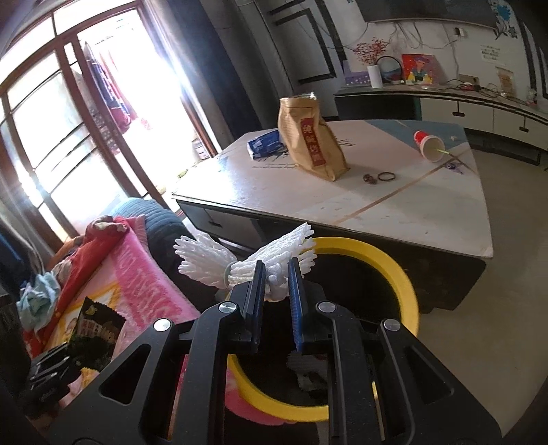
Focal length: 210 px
Operator: Is the bin at [406, 284] nearer the camera than the low table at [376, 205], or is it the reverse?
Robot: the bin
Operator: Depth reading at the brown paper bag at [310, 147]?
Robot: 54.2 centimetres
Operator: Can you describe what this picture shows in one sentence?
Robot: A black gripper holds a crumpled white item over an open bin in a living room, beside a low table with a bag and other small items on it and a bright window to the left.
Operator: Judging from the image, how far is the brown paper bag at [310, 147] from the low table at [376, 205]?
Robot: 23.4 centimetres
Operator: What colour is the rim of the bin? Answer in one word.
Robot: Yellow
